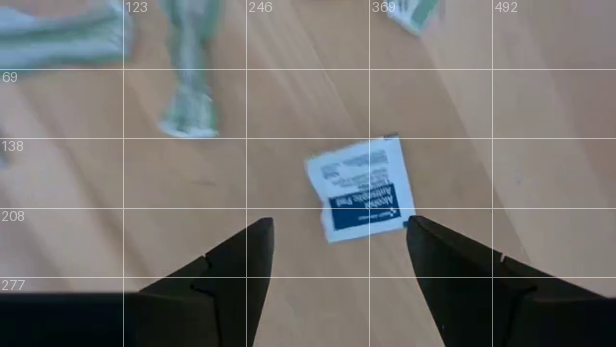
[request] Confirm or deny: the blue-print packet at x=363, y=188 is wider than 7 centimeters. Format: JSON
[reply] {"value": false}
